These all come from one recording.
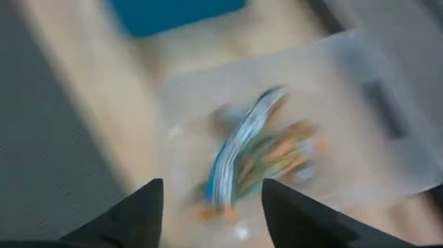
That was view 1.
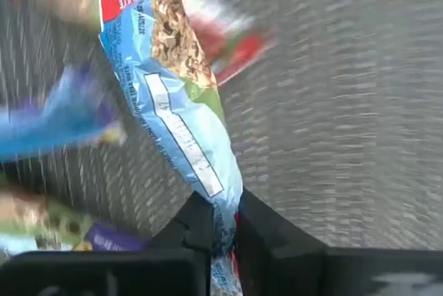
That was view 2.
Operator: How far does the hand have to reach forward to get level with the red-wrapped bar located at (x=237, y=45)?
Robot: About 55 millimeters
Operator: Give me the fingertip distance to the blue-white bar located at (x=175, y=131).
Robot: About 41 millimeters
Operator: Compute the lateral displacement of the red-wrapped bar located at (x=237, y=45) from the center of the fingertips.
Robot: Right 13 millimeters
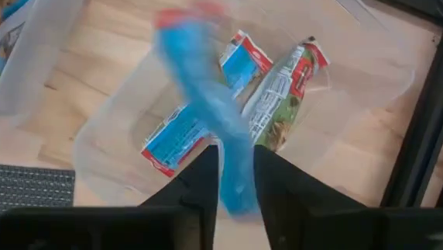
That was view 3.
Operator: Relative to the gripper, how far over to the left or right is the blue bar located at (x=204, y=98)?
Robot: Left 16 millimeters
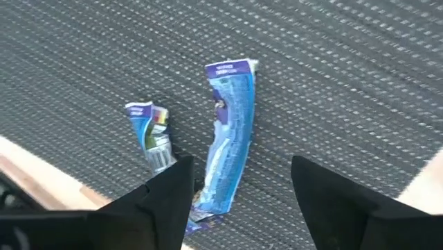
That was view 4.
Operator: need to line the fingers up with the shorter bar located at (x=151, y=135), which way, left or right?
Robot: Left
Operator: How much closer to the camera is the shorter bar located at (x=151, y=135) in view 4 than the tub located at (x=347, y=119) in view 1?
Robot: 107 millimeters
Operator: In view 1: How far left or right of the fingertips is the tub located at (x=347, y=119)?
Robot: Right 164 millimeters
